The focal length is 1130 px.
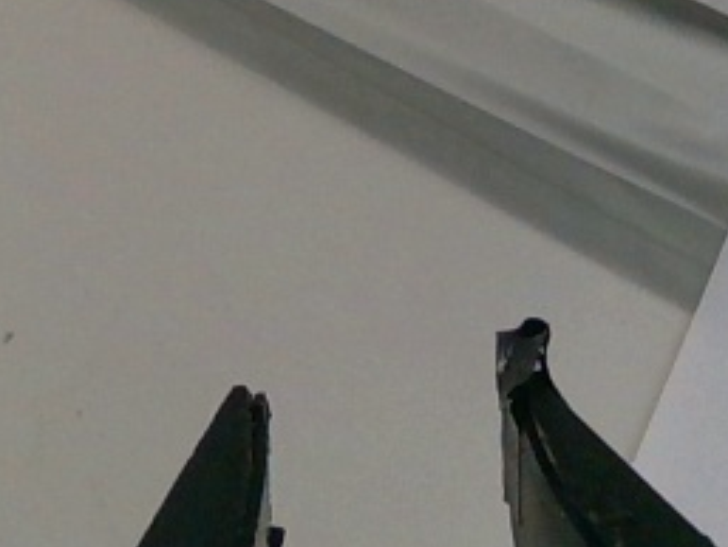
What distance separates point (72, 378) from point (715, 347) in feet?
1.36

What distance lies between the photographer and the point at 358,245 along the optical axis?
0.77 metres

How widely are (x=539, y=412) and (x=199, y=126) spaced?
0.67 meters

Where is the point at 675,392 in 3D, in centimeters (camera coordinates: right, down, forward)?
(20.4, 7.6, 78.1)

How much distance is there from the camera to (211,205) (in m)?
0.75

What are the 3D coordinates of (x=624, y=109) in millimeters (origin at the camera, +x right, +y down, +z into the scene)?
(162, -104, 719)

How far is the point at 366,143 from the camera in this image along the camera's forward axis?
771 mm

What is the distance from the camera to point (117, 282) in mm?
733

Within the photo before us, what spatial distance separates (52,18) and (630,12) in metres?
0.38

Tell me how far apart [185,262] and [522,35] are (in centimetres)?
26.1

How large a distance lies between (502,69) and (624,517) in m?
0.66

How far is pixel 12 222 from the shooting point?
2.359 feet

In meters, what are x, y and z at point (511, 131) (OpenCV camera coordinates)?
(0.101, -0.099, 0.792)

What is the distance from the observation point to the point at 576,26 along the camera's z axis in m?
0.59

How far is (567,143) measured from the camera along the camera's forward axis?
2.604 ft

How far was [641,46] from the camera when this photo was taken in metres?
0.59

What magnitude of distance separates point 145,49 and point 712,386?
0.42 metres

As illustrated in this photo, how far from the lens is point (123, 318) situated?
0.73 meters
